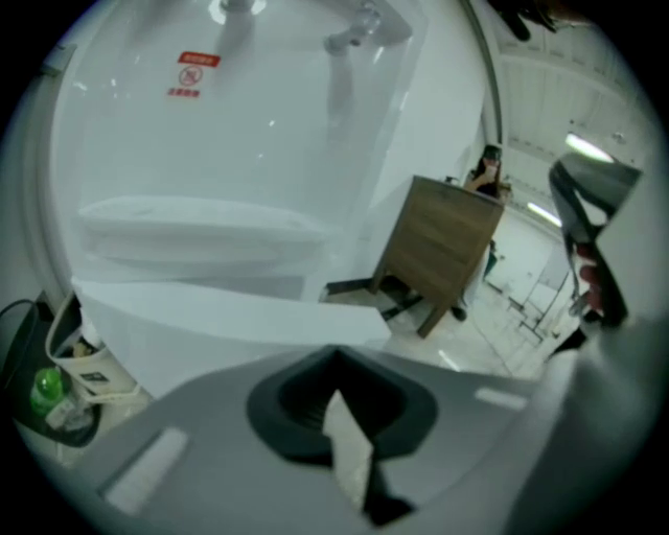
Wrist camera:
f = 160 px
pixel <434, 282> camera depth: 68 centimeters
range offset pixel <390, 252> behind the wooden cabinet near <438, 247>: 19 centimeters
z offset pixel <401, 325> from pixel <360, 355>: 69 centimeters
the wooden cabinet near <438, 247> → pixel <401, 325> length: 44 centimeters
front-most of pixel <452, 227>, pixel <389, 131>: pixel <389, 131>
